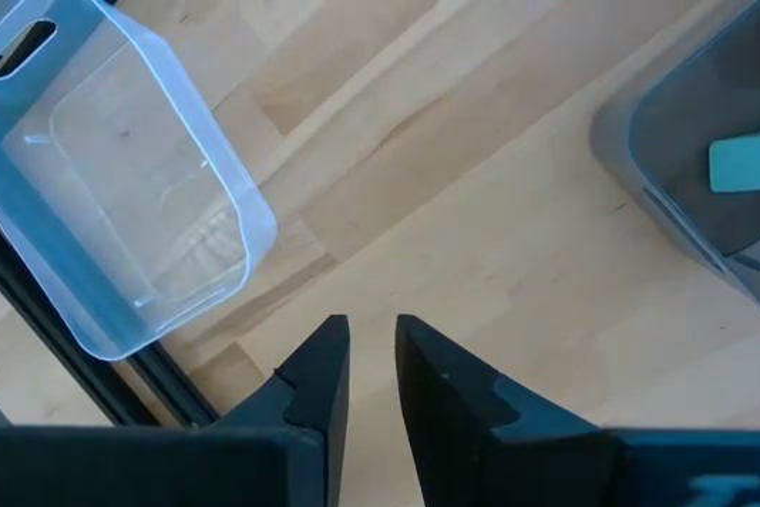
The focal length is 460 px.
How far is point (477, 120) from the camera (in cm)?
29.6
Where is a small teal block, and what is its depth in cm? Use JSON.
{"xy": [743, 155], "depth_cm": 25.3}
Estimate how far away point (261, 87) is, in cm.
31.8
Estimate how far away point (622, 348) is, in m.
0.313
